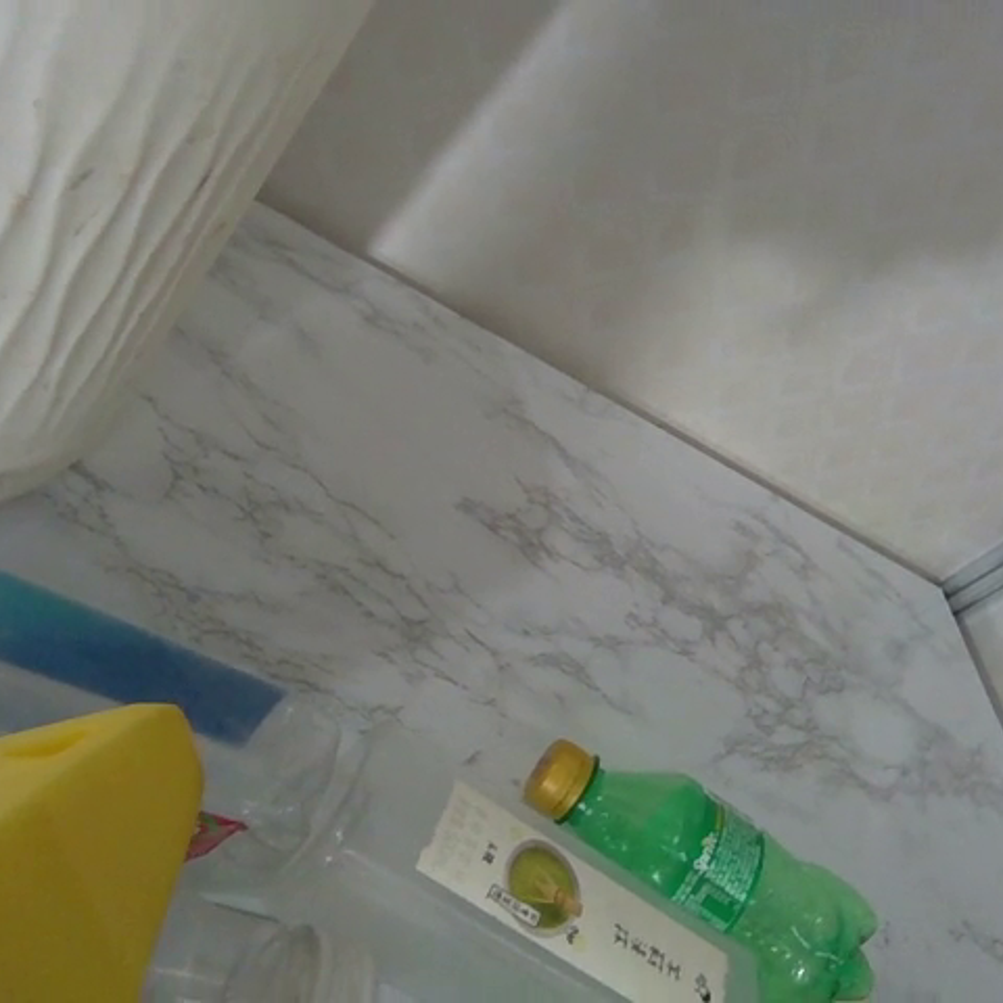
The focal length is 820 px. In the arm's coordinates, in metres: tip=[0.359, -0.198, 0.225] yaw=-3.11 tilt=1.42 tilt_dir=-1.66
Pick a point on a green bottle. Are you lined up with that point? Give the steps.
Green bottle: pixel (711, 870)
Going straight down, the gripper lands: below the picture
Gap right in the picture ~ 0.180 m
Gap up in the picture ~ 0.094 m
Picture right, in the arm's axes = (cos(yaw), sin(yaw)) = (cos(-3.11), sin(-3.11)) = (-1.000, -0.032)
Picture up, in the arm's axes = (-sin(yaw), cos(yaw)) = (0.032, -1.000)
Move = gap right * picture right + gap up * picture up = 0.180 * (-1.000, -0.032) + 0.094 * (0.032, -1.000) = (-0.177, -0.100) m
Target = tip + move = (0.359, -0.198) + (-0.177, -0.100) = (0.182, -0.298) m
Length of the move = sqrt((-0.177)**2 + (-0.100)**2) = 0.203 m
Lined up (within 0.02 m)? 0.203 >= 0.02, so no
